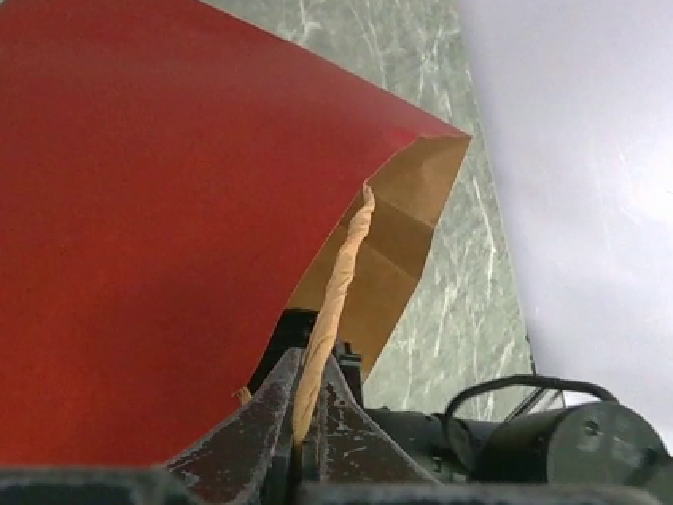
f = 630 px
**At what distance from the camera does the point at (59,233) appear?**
Approximately 20 centimetres.

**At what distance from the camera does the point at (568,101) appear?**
Approximately 75 centimetres.

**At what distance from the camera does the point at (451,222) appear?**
Approximately 74 centimetres.

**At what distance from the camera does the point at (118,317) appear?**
Approximately 19 centimetres.

